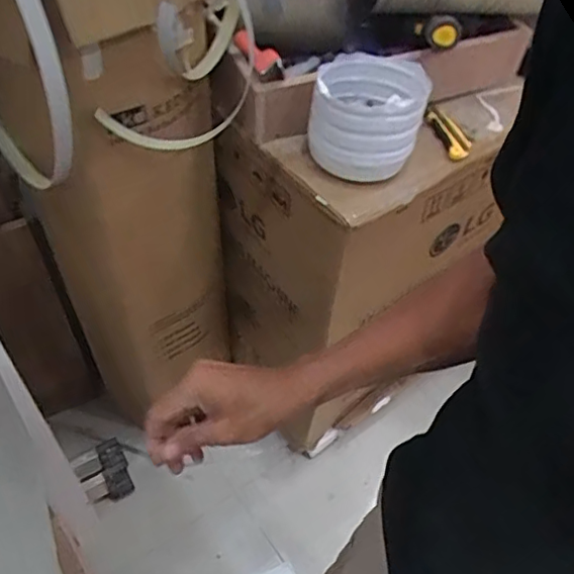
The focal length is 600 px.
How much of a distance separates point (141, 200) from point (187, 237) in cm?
18.8

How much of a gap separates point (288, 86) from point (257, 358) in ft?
2.317

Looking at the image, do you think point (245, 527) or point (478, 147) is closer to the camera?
point (478, 147)

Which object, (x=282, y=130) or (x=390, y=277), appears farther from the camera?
(x=390, y=277)

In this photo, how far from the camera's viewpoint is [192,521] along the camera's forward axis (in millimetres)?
1552

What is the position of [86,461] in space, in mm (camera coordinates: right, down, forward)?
(-502, 436, 1511)

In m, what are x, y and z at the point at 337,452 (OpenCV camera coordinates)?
(0.134, 0.442, 1.615)

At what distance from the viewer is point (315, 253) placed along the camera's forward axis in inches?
42.97

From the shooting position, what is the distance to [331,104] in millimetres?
906

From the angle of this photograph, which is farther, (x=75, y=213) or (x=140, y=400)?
(x=140, y=400)

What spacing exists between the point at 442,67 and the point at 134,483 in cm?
120.2

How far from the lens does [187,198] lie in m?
1.142

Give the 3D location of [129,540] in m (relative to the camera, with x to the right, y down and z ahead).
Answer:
(-0.382, 0.616, 1.468)

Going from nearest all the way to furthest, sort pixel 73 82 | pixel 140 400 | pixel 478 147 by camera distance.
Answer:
1. pixel 73 82
2. pixel 478 147
3. pixel 140 400

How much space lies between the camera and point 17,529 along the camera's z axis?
134.5 cm

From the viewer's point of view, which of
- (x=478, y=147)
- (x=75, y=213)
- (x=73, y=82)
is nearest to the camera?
(x=73, y=82)

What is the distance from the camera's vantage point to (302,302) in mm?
1172

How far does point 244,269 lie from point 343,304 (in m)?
0.280

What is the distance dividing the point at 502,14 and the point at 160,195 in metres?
0.726

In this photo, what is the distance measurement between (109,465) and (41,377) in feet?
0.948

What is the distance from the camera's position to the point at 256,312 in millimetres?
1383

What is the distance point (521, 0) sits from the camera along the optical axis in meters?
1.112

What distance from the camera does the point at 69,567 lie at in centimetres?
137.4
